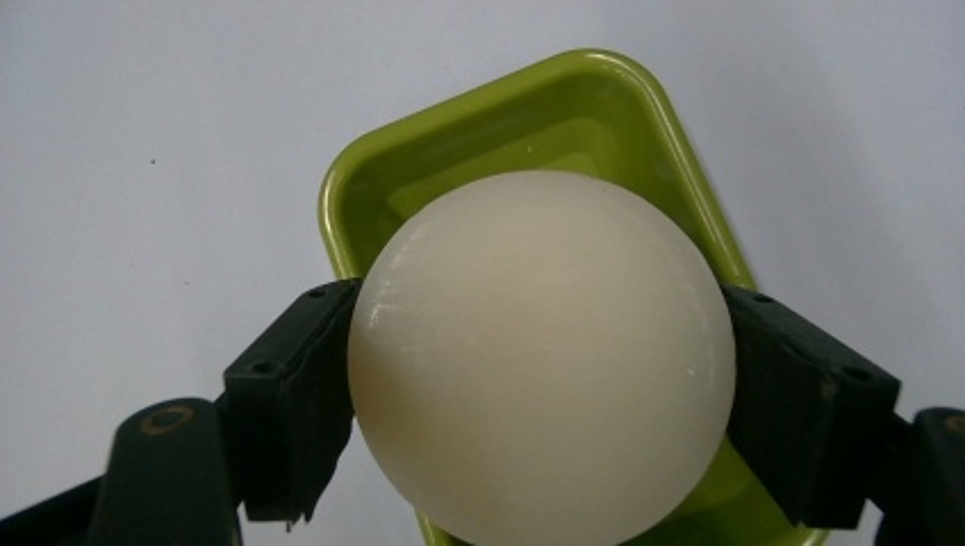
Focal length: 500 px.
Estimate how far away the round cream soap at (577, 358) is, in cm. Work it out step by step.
True size ≈ 6.2 cm
Opposite edges: (349, 358), (733, 358)
Size in pixels = 733 − 349 = 384 px
Depth = focal length × true size / size in pixels = 500 × 6.2 / 384 = 8.1 cm
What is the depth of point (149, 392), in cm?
16.2
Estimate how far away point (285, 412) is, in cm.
6.5
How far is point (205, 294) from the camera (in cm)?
16.4
